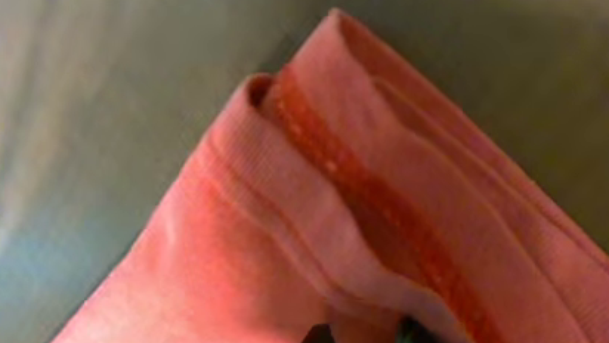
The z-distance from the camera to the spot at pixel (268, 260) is 10.3 centimeters.
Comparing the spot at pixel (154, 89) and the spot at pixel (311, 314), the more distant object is the spot at pixel (154, 89).
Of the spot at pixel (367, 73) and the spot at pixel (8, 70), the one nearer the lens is the spot at pixel (367, 73).
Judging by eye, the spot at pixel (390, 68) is 9.0 centimeters from the camera.
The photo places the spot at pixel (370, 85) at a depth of 8.9 centimeters.
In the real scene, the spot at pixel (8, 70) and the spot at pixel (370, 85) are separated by 11.3 centimeters, point to point.
